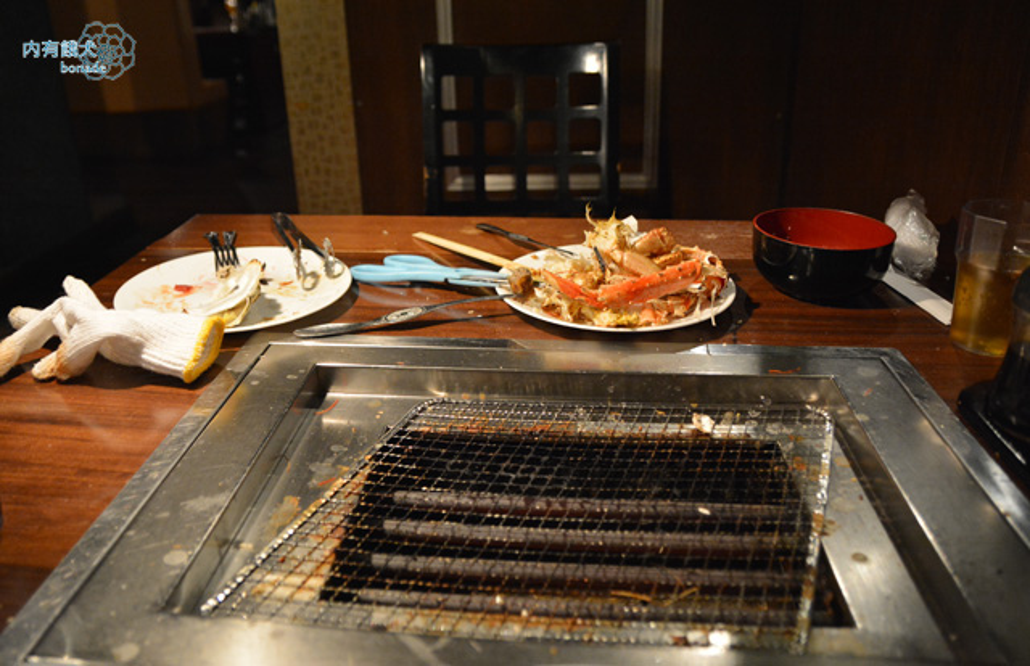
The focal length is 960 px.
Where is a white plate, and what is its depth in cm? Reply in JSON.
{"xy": [589, 327], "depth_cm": 76.7}
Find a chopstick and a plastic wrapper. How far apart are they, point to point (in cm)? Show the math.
Chopstick: at (465, 250), depth ≈ 93.7 cm
Plastic wrapper: at (913, 235), depth ≈ 86.8 cm
Gap in the image plane ≈ 40.7 cm
Depth gap = 93.7 - 86.8 = 6.9 cm
Straight-line distance = √(gap in the image plane² + depth gap²) = √(40.7² + 6.9²) = 41.3 cm
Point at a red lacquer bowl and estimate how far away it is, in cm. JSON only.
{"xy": [821, 251], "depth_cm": 79.6}
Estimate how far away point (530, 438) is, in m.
0.65
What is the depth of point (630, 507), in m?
0.59
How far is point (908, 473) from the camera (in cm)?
57.9
